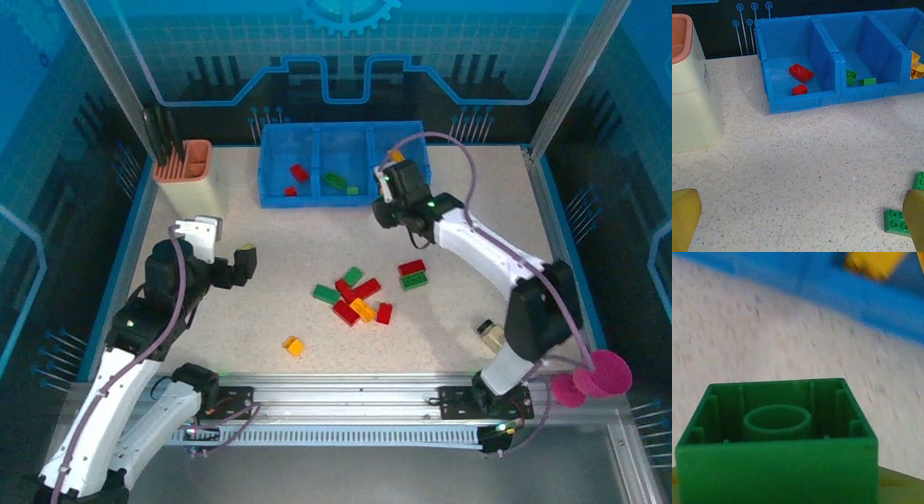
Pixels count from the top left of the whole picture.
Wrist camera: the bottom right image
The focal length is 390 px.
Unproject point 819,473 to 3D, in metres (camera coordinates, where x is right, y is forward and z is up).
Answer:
(0.003, 0.063, -0.015)

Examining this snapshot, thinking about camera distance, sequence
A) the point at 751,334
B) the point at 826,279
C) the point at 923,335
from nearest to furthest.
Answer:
the point at 826,279 < the point at 923,335 < the point at 751,334

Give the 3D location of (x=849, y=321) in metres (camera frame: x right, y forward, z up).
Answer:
(0.038, 0.287, 0.042)

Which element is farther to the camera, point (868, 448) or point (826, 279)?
point (826, 279)

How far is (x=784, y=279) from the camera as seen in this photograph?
23.8cm

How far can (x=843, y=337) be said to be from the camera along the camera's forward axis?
11.20 inches

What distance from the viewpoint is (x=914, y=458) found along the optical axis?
273mm

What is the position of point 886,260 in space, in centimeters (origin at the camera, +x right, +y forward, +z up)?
(6.0, 26.0, 7.9)

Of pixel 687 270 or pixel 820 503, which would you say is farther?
pixel 687 270

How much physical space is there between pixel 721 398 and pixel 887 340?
0.713 feet

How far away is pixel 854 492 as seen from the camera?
2.51 inches

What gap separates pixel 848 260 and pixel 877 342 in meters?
0.063

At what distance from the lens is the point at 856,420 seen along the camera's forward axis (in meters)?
0.070

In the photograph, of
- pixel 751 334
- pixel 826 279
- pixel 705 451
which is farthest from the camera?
pixel 751 334

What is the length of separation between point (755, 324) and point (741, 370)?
3.5 cm

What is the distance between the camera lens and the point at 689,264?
0.282 metres

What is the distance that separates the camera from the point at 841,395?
0.086 m

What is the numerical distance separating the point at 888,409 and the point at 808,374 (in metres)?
0.060

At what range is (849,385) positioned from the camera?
27.8 cm

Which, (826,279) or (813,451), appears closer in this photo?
(813,451)

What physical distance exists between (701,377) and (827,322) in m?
0.098

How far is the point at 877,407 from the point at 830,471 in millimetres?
221

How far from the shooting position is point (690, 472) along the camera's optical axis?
61 mm
